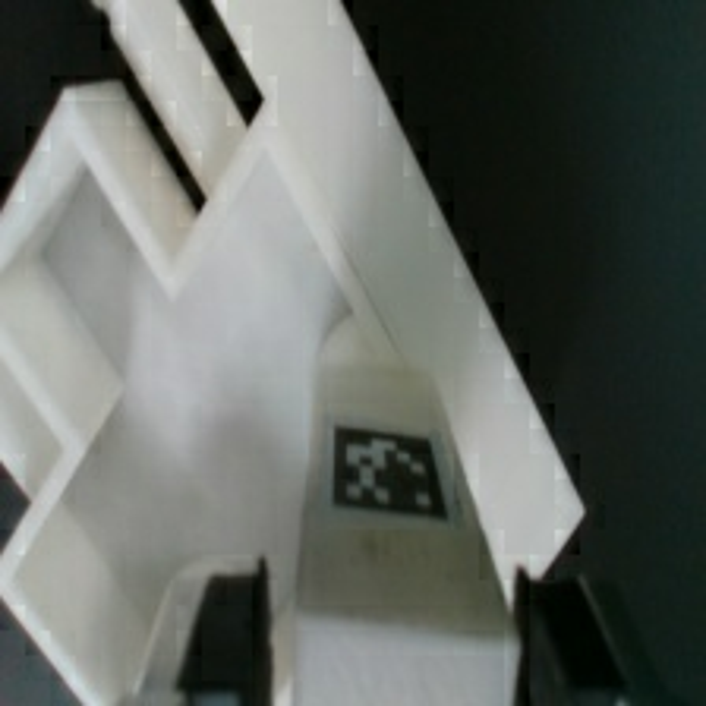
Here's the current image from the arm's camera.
> Need to know if the point at [247, 559] is further from the camera than the point at [345, 67]. True or false?
true
> The point at [193, 430] is how far from the point at [345, 67] (cm)? Number only.
8.0
> Please identify which of the point at [52, 335] and the point at [193, 430] is nearest the camera.
point at [52, 335]
> So how far away from us is the point at [609, 291] in this picture (cm)? Number only.
15.4
> Please tell me whether the point at [196, 133] or the point at [685, 332] is farther from the camera.
point at [685, 332]
